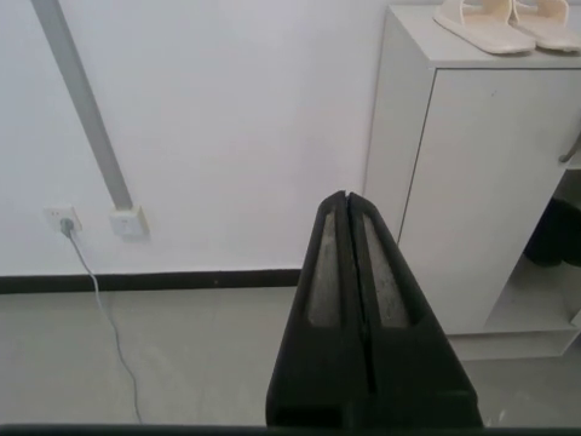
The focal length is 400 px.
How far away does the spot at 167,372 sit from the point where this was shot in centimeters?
about 104.2 cm
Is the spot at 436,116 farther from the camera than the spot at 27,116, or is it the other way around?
the spot at 27,116
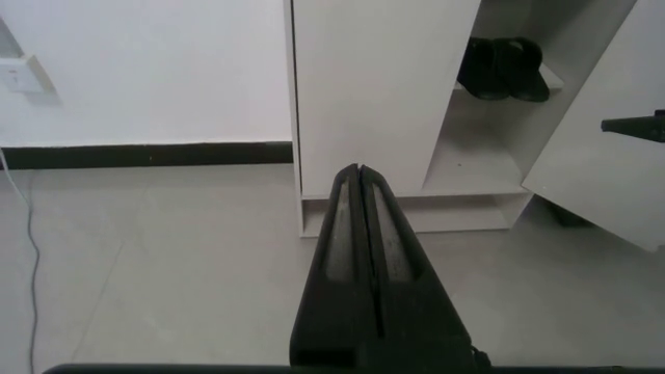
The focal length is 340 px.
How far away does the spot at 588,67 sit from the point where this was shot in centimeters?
about 58.0 cm
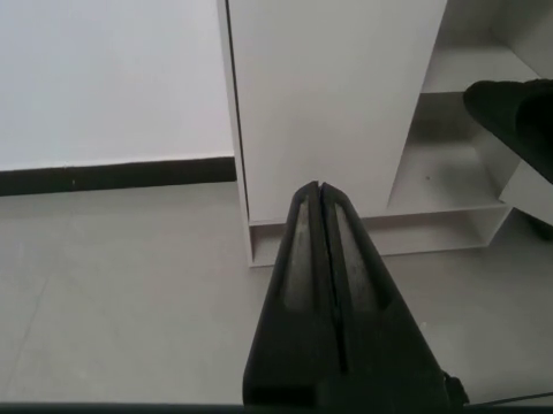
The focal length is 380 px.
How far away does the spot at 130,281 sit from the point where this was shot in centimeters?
about 78.5 cm
